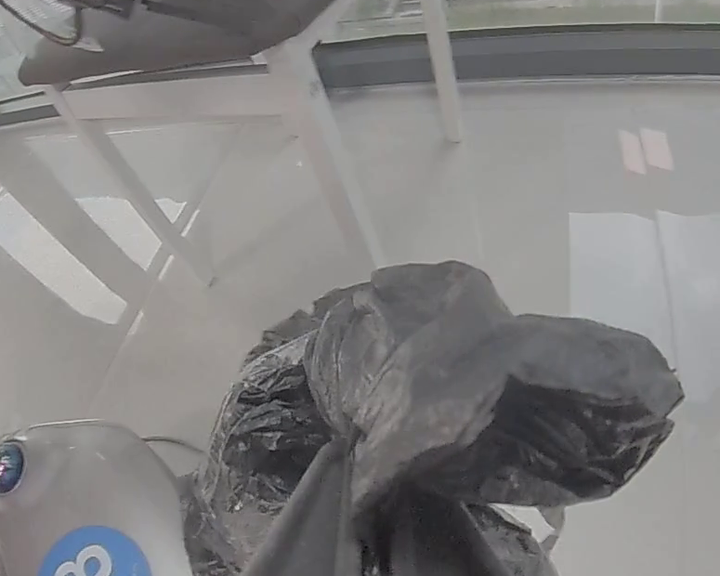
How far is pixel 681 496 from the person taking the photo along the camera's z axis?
0.430 m

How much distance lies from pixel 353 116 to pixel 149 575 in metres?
0.828

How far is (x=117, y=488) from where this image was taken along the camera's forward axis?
36.4 centimetres

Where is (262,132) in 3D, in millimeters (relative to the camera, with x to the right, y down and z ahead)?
(-208, -323, 971)

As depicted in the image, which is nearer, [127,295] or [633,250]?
[633,250]

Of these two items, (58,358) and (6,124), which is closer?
(58,358)

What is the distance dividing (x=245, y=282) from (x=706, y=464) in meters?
0.647

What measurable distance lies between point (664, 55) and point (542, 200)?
38.8cm

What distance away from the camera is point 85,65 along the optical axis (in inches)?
14.68

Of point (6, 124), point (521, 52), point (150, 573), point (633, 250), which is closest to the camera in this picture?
point (150, 573)

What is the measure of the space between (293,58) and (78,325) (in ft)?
2.263

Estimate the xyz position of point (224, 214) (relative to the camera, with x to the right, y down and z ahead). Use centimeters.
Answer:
(-24.5, -12.8, 84.6)

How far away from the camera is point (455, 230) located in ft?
2.282

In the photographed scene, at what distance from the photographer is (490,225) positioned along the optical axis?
0.686 metres

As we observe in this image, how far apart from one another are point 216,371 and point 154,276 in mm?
255

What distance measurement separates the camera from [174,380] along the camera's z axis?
66.7 centimetres

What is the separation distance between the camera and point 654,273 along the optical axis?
56.1cm

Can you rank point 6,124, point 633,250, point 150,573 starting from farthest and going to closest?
point 6,124 → point 633,250 → point 150,573

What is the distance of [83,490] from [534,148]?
2.479 ft

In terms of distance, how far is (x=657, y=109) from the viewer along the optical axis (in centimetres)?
71.3

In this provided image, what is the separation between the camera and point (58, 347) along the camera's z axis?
77.5 cm

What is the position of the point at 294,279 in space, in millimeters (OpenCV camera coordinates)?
(-96, -12, 717)
